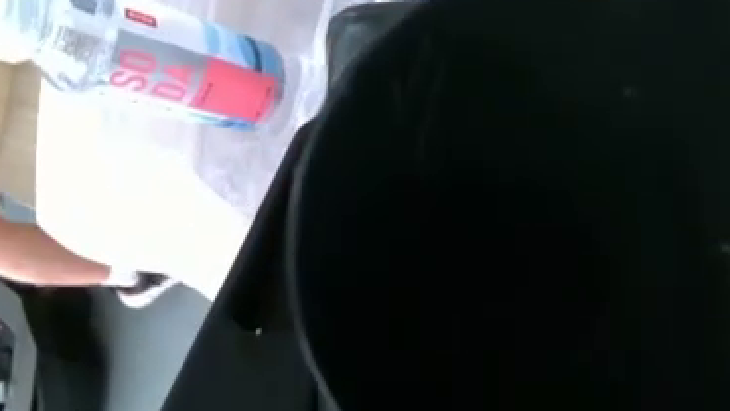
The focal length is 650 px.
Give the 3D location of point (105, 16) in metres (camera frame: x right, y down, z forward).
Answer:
(-0.123, -0.090, 0.304)

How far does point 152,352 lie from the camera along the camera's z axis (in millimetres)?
1608

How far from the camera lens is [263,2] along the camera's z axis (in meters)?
0.452

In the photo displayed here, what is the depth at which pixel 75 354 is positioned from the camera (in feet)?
5.909

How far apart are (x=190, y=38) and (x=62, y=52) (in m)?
0.064

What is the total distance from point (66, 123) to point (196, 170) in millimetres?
108

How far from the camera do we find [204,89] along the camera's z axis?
1.137ft

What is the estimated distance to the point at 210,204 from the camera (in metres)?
0.347

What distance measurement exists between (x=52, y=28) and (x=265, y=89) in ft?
0.384

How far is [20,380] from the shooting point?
1.693 m

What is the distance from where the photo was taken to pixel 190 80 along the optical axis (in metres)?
0.339

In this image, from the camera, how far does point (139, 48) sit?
0.314 metres

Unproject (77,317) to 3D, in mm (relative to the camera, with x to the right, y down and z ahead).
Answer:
(-786, 303, 1812)

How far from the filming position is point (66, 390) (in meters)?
1.736

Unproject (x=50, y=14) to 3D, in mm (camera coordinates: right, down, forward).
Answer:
(-143, -87, 292)
